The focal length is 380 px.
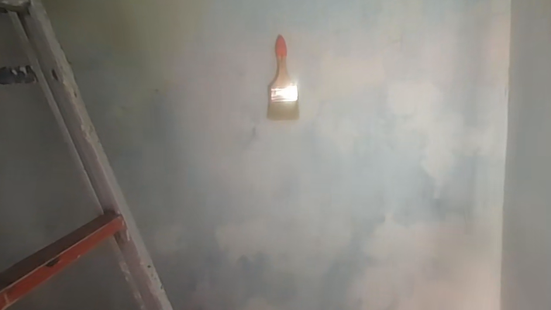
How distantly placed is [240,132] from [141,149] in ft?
0.86

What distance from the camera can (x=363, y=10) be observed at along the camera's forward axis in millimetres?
989

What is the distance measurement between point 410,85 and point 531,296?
1.947 ft

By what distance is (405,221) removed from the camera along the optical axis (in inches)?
41.35

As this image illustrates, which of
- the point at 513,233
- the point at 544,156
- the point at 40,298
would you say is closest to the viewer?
the point at 544,156

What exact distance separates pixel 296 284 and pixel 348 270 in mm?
157

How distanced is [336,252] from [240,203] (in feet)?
1.00

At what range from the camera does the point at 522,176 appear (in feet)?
3.13

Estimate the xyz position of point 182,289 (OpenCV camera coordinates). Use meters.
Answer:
(-0.263, 0.381, 1.093)

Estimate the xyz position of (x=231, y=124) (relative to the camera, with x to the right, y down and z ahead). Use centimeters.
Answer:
(-11.9, -8.3, 104.0)

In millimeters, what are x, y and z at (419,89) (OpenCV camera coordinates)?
(373, -171, 999)

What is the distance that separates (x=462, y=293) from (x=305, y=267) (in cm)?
44.3

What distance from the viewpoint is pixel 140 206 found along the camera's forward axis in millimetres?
1018

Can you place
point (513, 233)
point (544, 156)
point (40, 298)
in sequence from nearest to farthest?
point (544, 156) < point (513, 233) < point (40, 298)

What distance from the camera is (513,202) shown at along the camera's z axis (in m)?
0.99

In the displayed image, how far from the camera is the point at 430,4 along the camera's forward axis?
3.171 ft

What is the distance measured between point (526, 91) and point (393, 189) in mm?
391

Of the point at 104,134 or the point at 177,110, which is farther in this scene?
the point at 177,110

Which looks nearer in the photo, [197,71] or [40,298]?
[197,71]

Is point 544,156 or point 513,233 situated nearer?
point 544,156

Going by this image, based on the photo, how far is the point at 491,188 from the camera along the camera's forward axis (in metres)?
1.02

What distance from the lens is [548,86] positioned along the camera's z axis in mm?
871

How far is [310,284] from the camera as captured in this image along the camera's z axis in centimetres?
111.1
